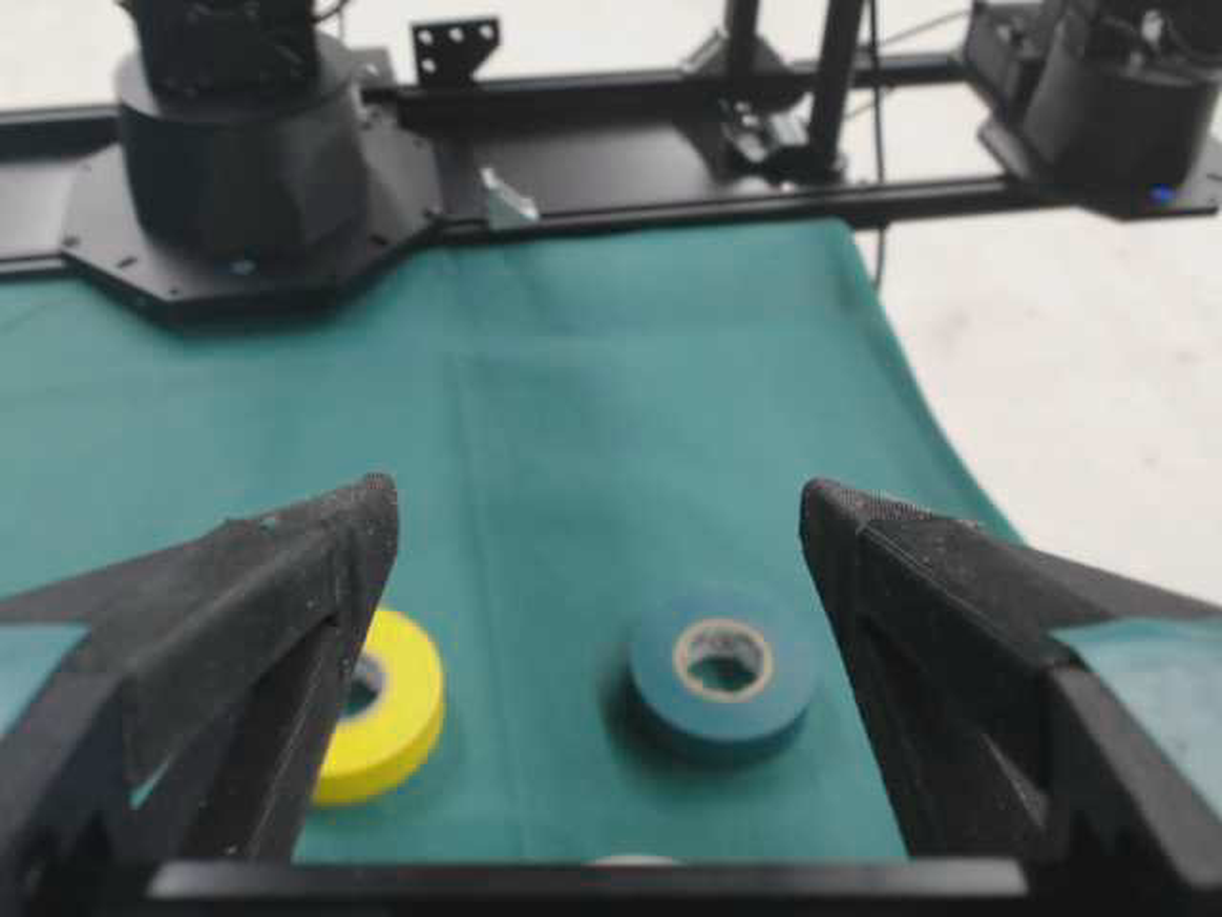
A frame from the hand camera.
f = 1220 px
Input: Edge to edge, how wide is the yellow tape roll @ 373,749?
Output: Roughly 29 mm.
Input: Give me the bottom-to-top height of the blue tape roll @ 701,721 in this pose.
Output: It's 19 mm tall.
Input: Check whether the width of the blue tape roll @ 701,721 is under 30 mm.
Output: no
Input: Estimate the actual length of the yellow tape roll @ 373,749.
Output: Maybe 66 mm.
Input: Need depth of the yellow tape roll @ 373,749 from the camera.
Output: Estimated at 431 mm.
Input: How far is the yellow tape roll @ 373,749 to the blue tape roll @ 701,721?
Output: Approximately 119 mm.
